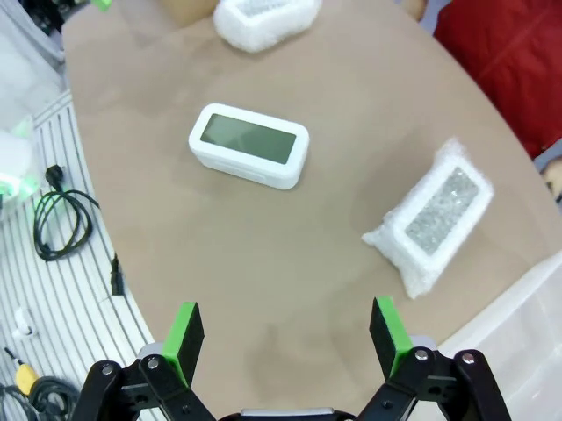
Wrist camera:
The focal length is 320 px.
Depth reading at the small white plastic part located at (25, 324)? 0.451 m
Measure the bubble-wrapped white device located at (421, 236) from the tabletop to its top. 0.056 m
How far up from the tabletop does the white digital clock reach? 0.046 m
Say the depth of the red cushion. 0.376 m
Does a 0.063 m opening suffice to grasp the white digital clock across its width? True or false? false
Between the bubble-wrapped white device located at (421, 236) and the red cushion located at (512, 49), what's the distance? 0.388 m
